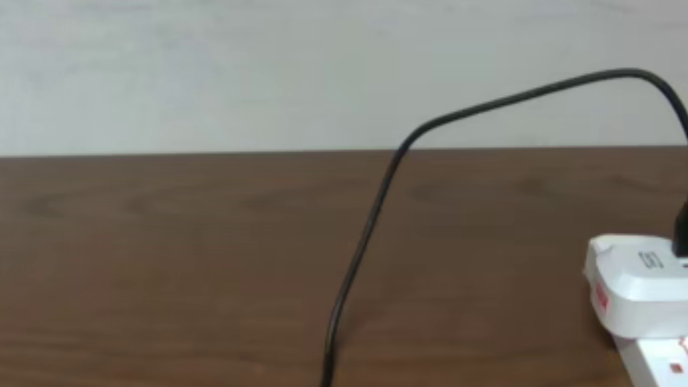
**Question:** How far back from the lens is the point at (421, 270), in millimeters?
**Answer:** 426 millimeters

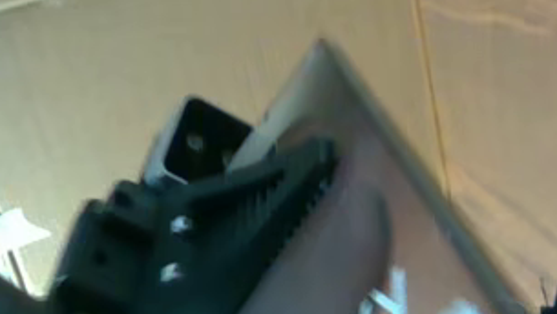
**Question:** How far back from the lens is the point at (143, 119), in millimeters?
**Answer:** 723 millimeters

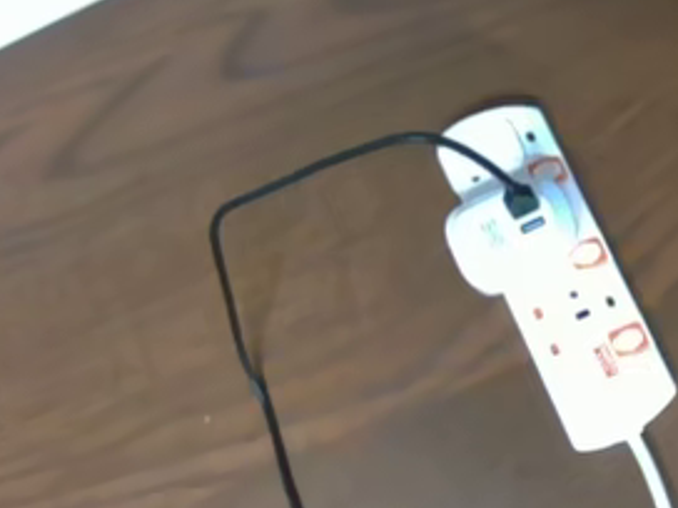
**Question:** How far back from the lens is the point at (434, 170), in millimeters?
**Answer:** 510 millimeters

